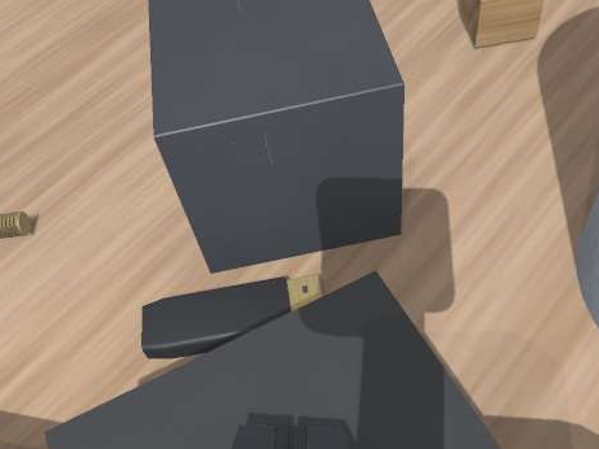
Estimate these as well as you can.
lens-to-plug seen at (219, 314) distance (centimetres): 16.7
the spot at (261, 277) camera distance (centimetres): 18.3
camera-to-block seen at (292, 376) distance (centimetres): 11.8
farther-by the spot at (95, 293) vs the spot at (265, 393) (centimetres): 6.9
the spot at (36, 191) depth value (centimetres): 21.4
